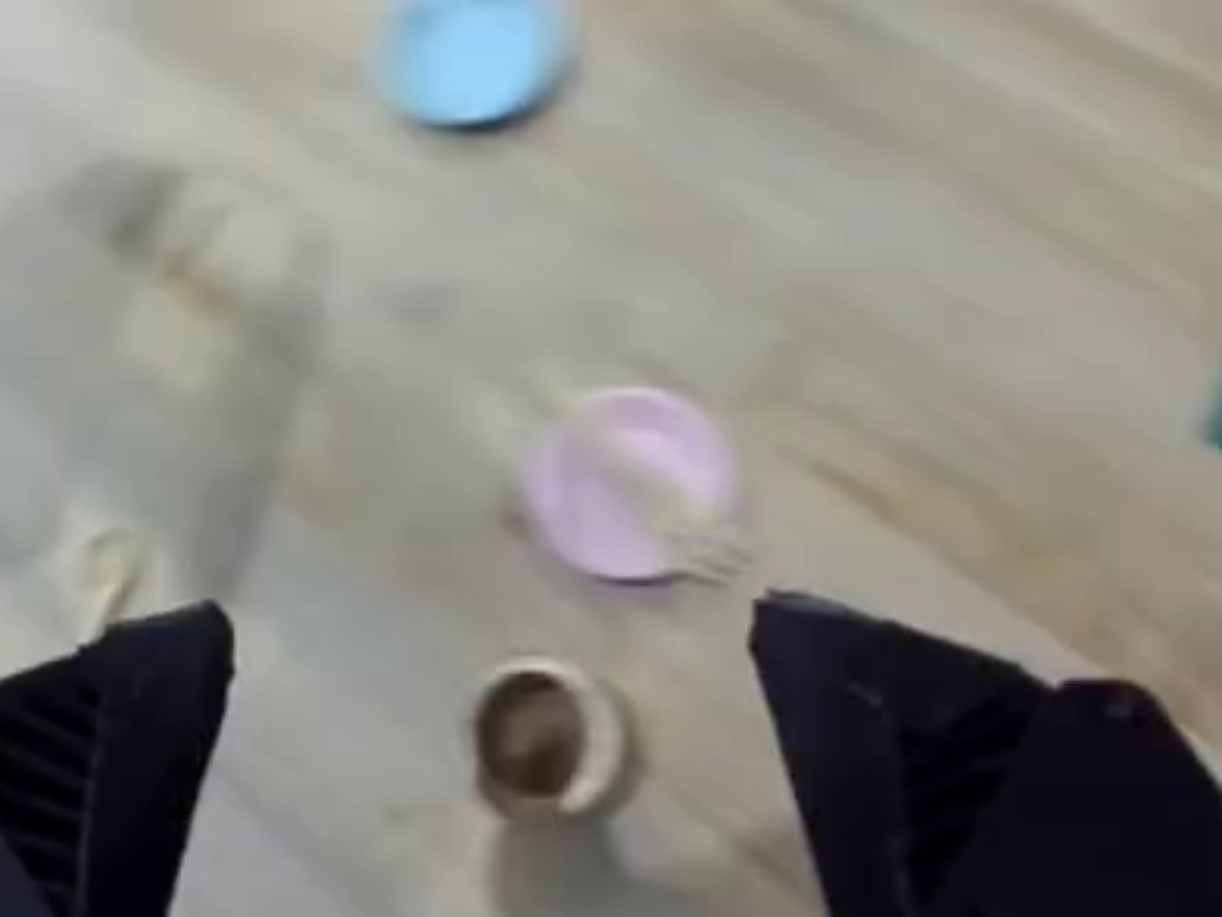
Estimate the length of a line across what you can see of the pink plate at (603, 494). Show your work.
Physical size ≈ 8.1 cm
Opposite edges: (560, 556), (703, 412)
Apparent size = √((703 - 560)² + (556 - 412)²) = 203 px
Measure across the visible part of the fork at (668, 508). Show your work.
Physical size ≈ 7.8 cm
Opposite edges: (604, 427), (725, 578)
Apparent size = √((725 - 604)² + (578 - 427)²) = 193 px
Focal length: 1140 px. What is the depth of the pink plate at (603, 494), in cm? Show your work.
Distance = focal length × physical size / apparent size = 1140 × 8.1 / 203 = 45.5 cm
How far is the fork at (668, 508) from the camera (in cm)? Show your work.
Distance = focal length × physical size / apparent size = 1140 × 7.8 / 193 = 46.1 cm
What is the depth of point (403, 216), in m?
0.511
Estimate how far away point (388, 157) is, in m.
0.519
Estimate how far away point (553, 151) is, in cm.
50.4
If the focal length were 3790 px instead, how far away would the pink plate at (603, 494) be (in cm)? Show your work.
Distance = focal length × physical size / apparent size = 3790 × 8.1 / 203 = 151.2 cm
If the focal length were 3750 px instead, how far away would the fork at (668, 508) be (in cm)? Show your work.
Distance = focal length × physical size / apparent size = 3750 × 7.8 / 193 = 151.6 cm
